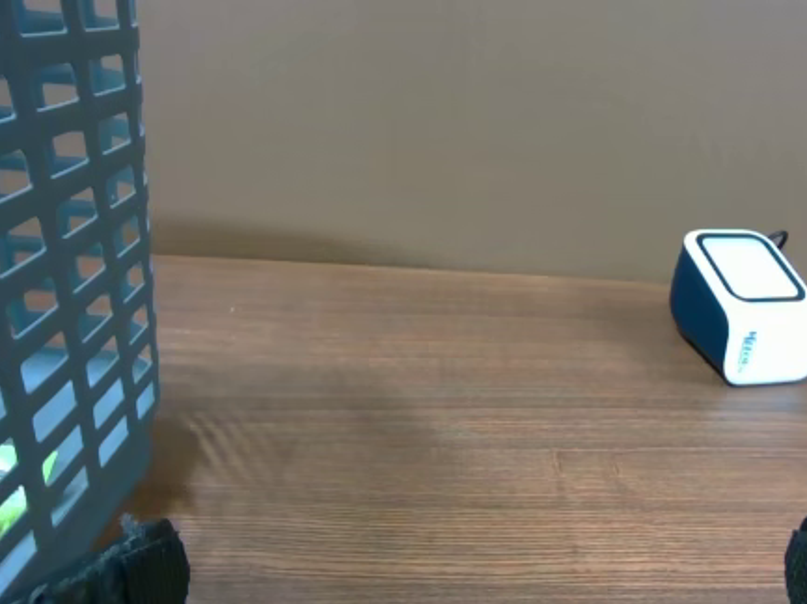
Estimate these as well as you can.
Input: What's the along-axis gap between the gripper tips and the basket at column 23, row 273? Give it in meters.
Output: 0.125m
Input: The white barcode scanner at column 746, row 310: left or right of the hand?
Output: Right
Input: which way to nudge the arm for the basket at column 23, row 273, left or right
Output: Left
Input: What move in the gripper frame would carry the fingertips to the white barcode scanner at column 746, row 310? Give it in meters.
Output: Right by 0.194m, then down by 0.111m, then forward by 0.350m
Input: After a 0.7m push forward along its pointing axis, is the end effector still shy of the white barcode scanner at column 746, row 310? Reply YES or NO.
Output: NO
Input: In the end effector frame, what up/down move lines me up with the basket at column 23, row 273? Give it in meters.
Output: Up by 0.001m
